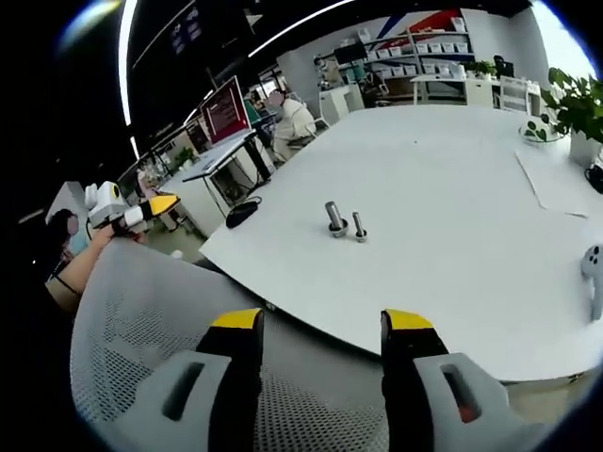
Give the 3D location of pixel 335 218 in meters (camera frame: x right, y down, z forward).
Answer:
(0.037, -0.012, 0.351)

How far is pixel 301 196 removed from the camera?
532mm

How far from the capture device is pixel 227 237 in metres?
0.530

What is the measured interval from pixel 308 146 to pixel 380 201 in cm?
57.2

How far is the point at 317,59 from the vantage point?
11.960ft

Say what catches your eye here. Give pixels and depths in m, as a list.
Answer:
- table (453, 207): 0.306 m

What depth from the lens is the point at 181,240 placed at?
8.674 ft

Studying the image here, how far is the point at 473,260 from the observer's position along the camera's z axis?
8.75 inches

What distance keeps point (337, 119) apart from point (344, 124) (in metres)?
2.623

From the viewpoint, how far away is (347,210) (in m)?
0.416

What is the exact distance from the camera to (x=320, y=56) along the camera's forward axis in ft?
12.275

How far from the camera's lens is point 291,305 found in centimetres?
29.6

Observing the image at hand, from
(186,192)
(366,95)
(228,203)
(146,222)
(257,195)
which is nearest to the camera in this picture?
(146,222)

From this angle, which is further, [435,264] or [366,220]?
[366,220]

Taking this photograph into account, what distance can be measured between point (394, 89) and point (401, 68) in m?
0.656

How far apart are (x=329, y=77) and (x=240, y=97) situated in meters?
4.513

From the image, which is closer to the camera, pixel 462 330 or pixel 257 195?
pixel 462 330

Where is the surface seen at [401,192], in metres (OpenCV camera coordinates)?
(0.185, -0.070, 0.392)
